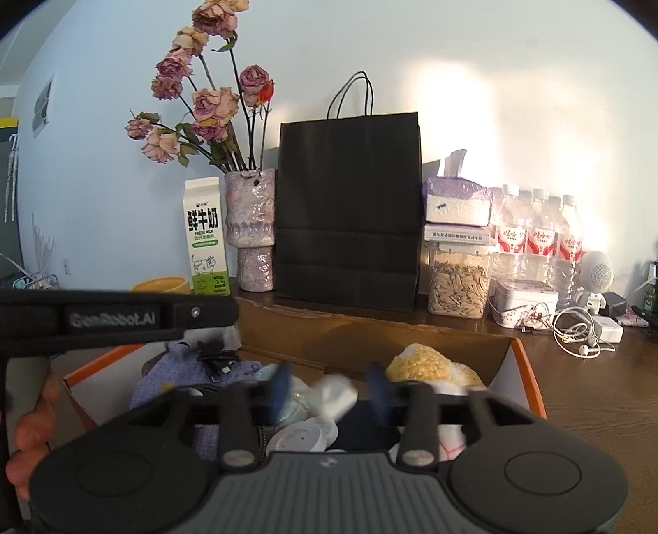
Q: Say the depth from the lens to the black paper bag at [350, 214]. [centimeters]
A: 48.7 cm
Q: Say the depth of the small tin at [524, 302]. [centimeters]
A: 40.4 cm
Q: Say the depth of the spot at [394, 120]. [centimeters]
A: 41.1 cm
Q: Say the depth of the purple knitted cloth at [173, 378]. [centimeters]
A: 22.0 cm
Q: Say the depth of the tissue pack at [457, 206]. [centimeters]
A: 40.1 cm
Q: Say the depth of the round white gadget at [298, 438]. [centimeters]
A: 18.2 cm
